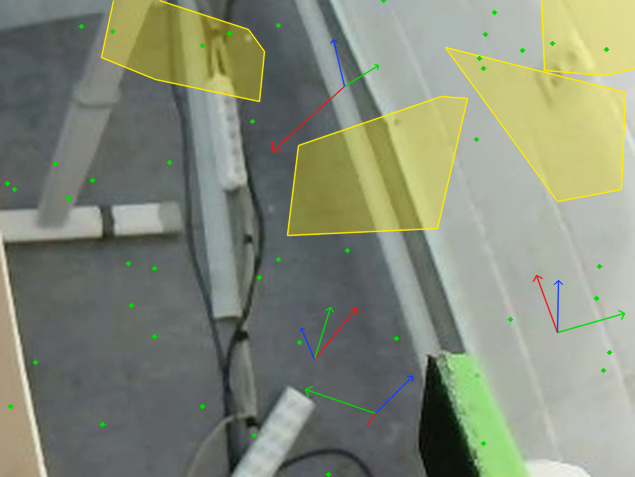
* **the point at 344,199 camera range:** 5.7 feet.
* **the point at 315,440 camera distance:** 4.8 feet.
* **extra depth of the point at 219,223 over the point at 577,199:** 0.8 feet.
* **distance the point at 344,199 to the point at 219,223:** 1.0 feet.
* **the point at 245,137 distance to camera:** 5.6 feet.
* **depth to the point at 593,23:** 4.1 feet.
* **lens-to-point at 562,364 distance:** 4.6 feet.
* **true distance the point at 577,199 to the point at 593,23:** 1.0 feet.
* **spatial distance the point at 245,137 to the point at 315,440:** 2.1 feet.
